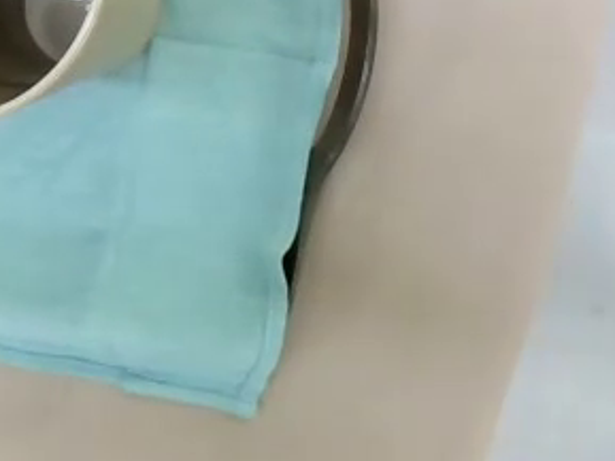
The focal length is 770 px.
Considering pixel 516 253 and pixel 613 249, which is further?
pixel 613 249

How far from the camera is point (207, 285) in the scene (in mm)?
357

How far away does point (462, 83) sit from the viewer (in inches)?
13.98

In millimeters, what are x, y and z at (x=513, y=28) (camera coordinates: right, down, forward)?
(99, -95, 349)

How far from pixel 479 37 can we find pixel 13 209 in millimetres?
237

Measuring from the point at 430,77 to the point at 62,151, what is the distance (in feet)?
0.579

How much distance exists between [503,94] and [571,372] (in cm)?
115.1

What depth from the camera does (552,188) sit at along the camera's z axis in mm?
367

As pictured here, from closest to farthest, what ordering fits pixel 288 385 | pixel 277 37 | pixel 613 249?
pixel 277 37, pixel 288 385, pixel 613 249

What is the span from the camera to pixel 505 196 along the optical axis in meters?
0.367

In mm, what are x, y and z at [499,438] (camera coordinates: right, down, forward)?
(374, 391, 1414)

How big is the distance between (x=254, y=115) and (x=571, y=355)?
1184 millimetres

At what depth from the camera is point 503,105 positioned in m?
0.357

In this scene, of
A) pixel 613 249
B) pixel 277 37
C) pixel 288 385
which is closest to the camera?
pixel 277 37

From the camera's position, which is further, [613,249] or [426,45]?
[613,249]

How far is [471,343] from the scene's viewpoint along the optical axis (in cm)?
38.4

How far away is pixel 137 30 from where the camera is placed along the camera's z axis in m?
0.285

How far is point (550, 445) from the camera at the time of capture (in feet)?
4.653

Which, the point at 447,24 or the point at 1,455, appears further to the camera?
the point at 1,455

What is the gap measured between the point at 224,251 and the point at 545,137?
164mm

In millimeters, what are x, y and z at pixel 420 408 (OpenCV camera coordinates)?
(60, 92, 392)

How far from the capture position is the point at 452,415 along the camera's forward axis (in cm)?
39.3

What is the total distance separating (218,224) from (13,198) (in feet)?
0.332
